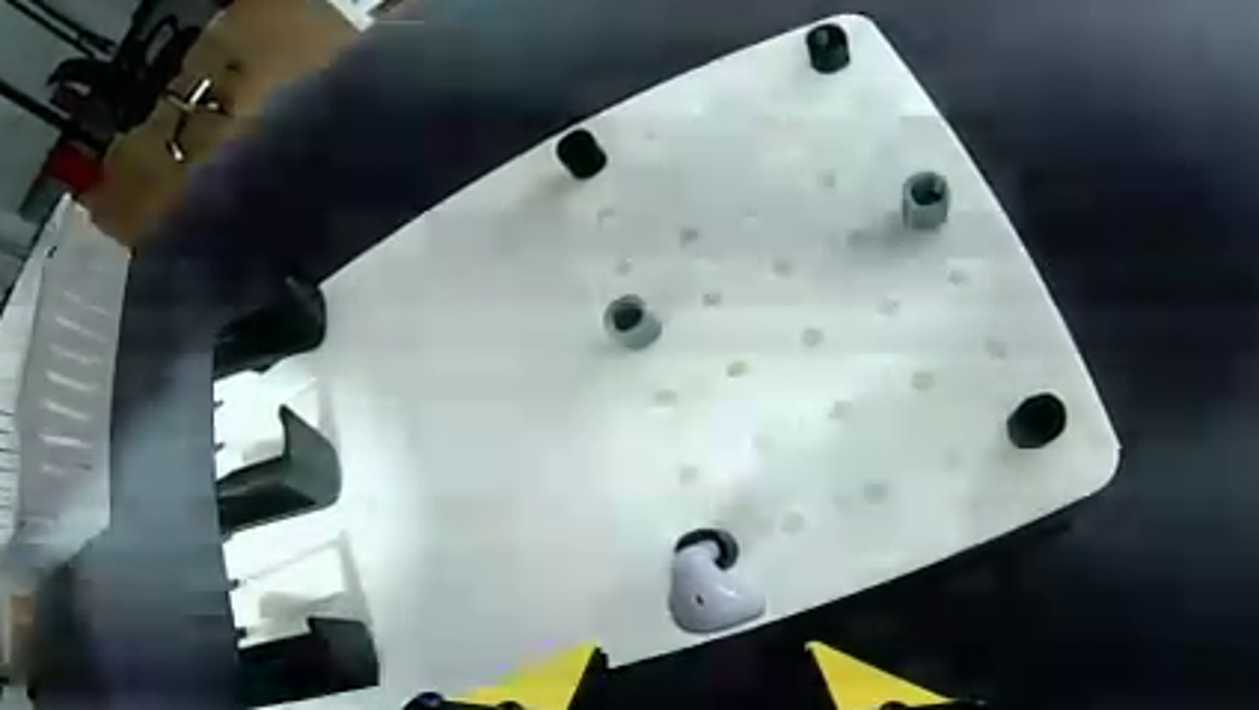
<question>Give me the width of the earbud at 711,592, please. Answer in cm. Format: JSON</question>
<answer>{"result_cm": 1.4}</answer>
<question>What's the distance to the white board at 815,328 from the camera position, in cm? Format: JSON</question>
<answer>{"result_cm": 15.0}</answer>
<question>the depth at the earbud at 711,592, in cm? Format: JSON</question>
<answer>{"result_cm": 11.6}</answer>
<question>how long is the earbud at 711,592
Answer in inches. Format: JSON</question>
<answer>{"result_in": 0.8}</answer>
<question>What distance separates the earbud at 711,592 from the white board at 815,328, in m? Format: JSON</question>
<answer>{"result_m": 0.069}</answer>
